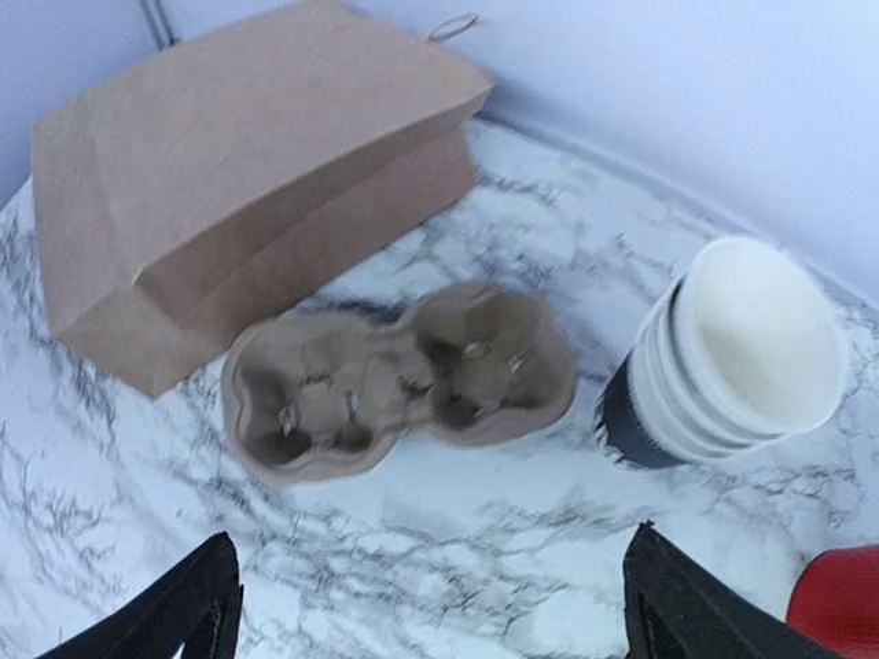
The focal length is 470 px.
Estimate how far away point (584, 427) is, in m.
0.305
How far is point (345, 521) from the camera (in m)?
0.278
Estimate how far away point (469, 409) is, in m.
0.306
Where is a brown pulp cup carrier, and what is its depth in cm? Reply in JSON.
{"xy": [474, 367], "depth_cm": 32.2}
